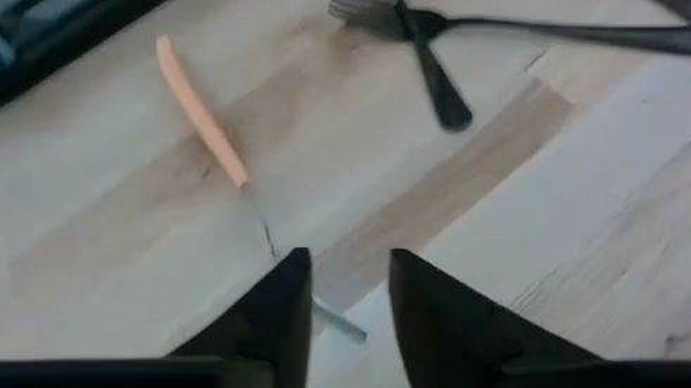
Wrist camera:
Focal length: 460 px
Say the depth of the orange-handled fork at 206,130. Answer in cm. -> 24.1 centimeters.
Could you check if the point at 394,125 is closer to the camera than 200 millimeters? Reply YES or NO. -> NO.
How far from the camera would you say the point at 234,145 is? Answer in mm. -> 246 millimeters.
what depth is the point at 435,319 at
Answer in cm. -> 7.8 centimeters.
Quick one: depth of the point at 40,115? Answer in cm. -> 25.9 centimeters.
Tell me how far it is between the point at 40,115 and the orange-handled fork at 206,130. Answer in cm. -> 11.1 centimeters.
